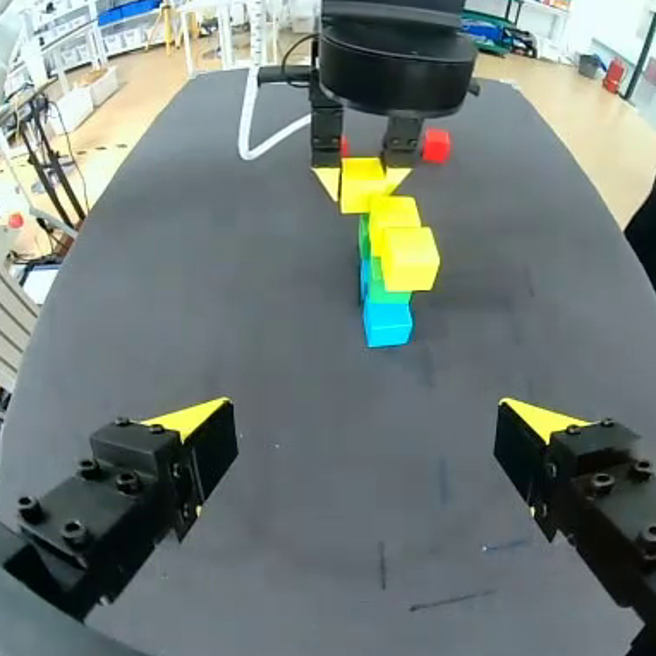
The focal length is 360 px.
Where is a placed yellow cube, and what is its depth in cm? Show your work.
Position in the image: (361, 174)
Opposite edges: (366, 157), (366, 212)
Apparent span = 212 - 157 = 55 px
True span ≈ 4.2 cm
Depth = focal length * true span / apparent span = 360 * 4.2 / 55 = 27.5 cm
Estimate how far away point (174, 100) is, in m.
0.526
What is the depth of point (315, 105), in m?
0.205
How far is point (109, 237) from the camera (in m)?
0.319
